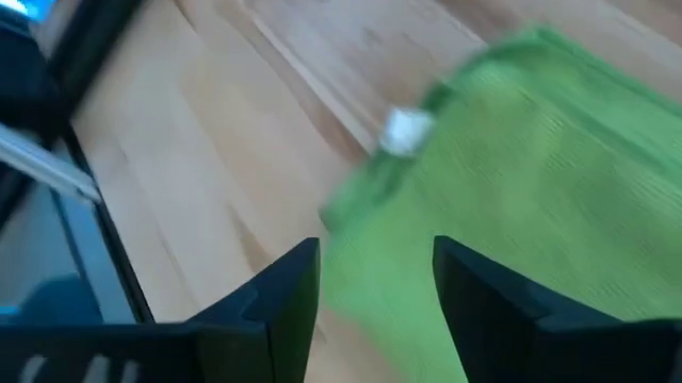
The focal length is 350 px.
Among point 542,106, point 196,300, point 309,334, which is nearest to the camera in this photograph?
point 309,334

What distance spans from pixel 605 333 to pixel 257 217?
22.3 cm

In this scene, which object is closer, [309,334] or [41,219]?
[309,334]

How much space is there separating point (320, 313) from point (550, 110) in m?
0.170

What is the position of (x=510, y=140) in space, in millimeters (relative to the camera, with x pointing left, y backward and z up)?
(-83, -174, 26)

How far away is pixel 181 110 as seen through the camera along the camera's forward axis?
0.972 ft

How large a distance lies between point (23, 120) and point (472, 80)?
17.23 inches

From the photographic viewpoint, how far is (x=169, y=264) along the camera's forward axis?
11.16 inches

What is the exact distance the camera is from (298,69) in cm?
24.2

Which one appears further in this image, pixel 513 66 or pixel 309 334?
pixel 513 66

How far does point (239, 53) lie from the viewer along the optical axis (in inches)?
10.66

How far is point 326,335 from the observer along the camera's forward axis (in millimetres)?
211

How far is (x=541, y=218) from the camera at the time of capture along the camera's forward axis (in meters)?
0.165

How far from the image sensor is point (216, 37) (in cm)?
28.4

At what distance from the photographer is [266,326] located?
5.8 cm

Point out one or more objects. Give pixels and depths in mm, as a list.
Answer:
- towel (510,202): 172 mm

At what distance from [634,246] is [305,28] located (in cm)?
22.8

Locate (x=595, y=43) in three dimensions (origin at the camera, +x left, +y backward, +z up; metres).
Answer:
(-0.117, -0.161, 0.071)
